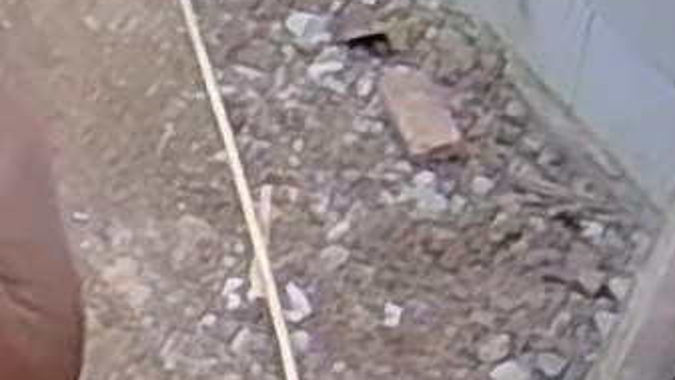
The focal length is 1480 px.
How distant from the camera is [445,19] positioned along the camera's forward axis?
7.396ft

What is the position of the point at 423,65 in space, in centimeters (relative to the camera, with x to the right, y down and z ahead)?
(12.8, -18.6, 219.6)

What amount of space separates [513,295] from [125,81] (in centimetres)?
64.2

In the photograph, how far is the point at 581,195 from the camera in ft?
6.65

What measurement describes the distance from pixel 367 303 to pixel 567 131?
407 mm

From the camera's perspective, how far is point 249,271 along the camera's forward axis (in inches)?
76.78

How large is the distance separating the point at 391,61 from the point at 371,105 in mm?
103

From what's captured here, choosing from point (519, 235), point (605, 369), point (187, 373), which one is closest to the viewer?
point (605, 369)

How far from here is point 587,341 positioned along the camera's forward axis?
184.5cm

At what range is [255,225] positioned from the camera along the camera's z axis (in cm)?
198.7

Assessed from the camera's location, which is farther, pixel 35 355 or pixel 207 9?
pixel 207 9

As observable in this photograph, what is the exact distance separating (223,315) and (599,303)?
477 millimetres

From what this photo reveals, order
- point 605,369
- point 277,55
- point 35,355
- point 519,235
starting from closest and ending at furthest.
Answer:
point 35,355 < point 605,369 < point 519,235 < point 277,55

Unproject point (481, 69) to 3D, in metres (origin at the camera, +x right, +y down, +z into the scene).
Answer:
(0.213, -0.179, 2.188)

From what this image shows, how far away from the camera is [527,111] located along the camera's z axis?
6.940ft

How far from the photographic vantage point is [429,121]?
2.10 metres

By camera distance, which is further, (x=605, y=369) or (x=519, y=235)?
(x=519, y=235)

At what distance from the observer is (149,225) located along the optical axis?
202.3 cm

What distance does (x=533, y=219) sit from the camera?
1.99 metres

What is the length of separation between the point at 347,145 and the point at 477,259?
0.26 metres

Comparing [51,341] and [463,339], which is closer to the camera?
[51,341]

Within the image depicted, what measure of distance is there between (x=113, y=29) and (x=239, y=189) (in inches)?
13.31

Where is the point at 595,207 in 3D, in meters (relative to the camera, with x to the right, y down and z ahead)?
(0.351, 0.023, 2.011)
